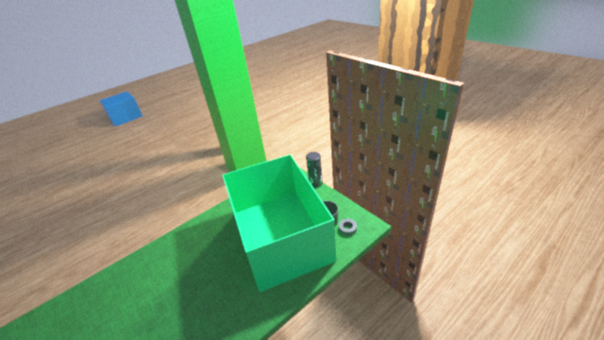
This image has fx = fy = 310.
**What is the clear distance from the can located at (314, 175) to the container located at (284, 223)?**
5.8 centimetres

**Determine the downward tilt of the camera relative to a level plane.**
38°

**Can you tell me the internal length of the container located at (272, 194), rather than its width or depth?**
32.8 centimetres

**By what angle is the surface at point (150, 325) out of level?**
0°

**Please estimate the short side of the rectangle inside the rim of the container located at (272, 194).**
22.7 centimetres

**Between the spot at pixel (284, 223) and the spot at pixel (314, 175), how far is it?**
20.8 centimetres

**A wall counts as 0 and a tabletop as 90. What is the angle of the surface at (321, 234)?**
0°

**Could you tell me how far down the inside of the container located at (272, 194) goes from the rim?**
17.2 centimetres

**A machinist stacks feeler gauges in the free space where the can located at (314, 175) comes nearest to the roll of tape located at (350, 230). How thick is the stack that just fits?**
19.7 centimetres

